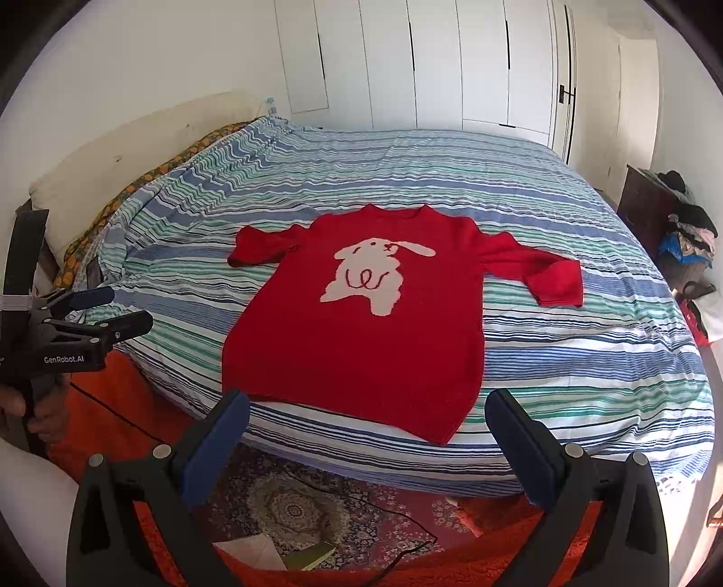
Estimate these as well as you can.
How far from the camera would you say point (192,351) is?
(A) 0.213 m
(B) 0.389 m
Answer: (B)
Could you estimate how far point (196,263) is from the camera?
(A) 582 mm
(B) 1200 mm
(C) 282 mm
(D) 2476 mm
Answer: (A)
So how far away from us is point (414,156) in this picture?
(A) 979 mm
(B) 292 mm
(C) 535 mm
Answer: (A)
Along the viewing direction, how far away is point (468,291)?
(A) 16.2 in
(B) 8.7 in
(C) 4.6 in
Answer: (A)
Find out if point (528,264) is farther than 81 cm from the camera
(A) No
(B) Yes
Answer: (A)
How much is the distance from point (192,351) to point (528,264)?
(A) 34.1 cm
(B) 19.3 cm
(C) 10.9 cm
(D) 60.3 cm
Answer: (D)
